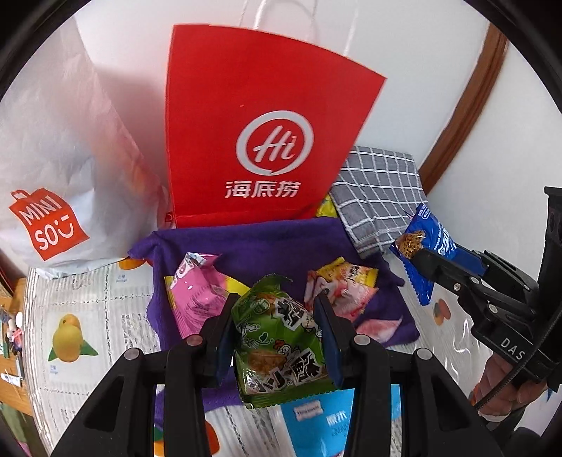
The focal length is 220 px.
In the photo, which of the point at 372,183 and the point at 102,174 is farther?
the point at 372,183

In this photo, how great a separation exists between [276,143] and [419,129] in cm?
47.4

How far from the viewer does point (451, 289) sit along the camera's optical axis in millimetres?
103

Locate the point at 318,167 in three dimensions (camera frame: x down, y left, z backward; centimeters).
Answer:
(-9.9, -5.3, -26.1)

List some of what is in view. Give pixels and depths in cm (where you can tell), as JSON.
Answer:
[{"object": "purple towel", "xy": [266, 246], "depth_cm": 31.7}, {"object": "green snack packet", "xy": [277, 337], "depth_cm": 10.3}, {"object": "pink packet", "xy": [197, 295], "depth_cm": 18.3}, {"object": "table", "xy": [87, 309]}]

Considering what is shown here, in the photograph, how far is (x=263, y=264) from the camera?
11.80 inches

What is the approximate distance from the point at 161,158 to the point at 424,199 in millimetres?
614

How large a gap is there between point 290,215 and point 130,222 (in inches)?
8.81

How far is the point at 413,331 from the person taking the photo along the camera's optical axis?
27.7 cm

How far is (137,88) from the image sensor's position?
182 millimetres

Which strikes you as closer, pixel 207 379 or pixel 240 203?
pixel 207 379

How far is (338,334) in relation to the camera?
0.272 ft

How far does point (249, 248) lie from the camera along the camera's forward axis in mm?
307

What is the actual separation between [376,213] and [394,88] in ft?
0.906

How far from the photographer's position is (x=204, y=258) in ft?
0.689

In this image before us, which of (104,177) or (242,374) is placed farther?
(104,177)

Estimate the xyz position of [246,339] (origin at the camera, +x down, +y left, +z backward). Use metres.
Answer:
(0.048, 0.015, -0.100)

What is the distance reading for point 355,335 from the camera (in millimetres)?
80
